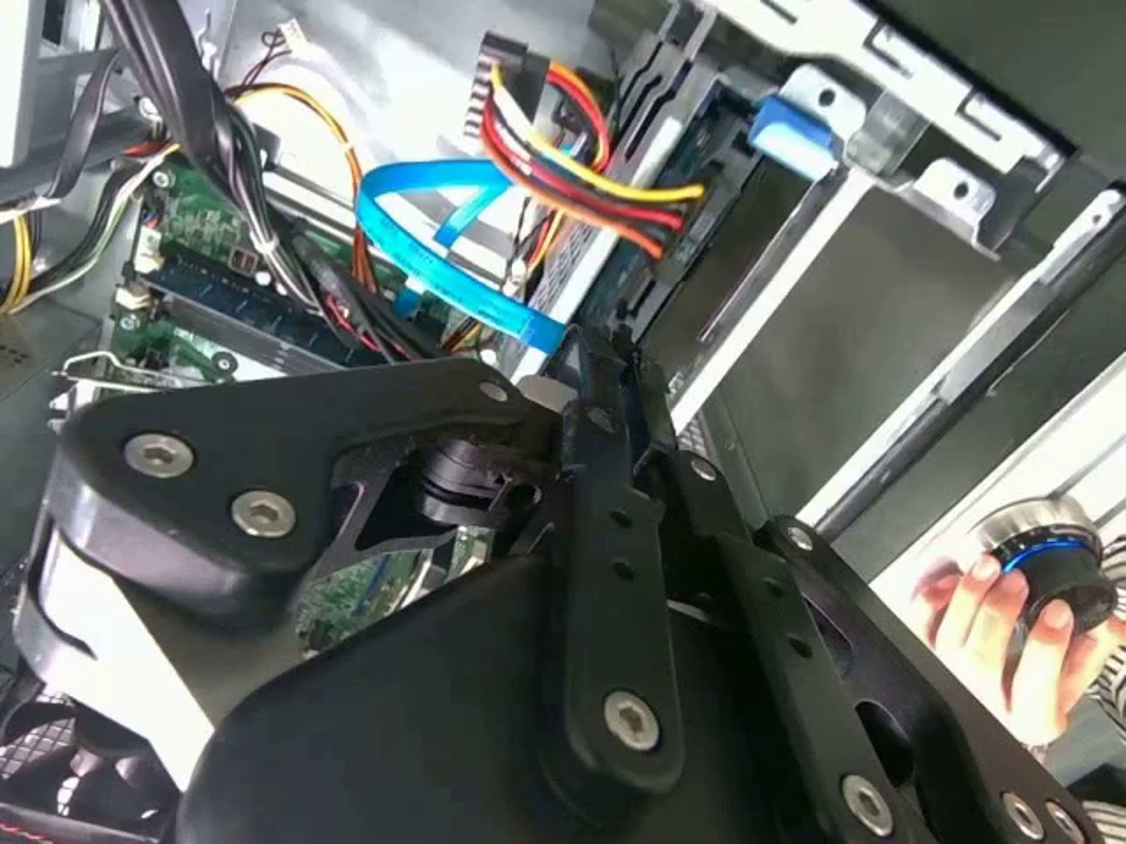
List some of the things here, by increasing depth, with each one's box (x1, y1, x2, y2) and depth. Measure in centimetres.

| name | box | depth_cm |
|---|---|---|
| multicolored power cable | [482, 63, 704, 271] | 14.8 |
| black cable bundle | [102, 0, 320, 311] | 15.7 |
| black cable bundle | [42, 51, 118, 199] | 20.1 |
| black cable bundle | [294, 236, 442, 362] | 25.1 |
| green circuit board | [153, 162, 405, 290] | 28.9 |
| black cable bundle | [28, 164, 139, 295] | 29.1 |
| green circuit board | [109, 311, 232, 383] | 31.8 |
| green circuit board | [297, 552, 419, 652] | 40.6 |

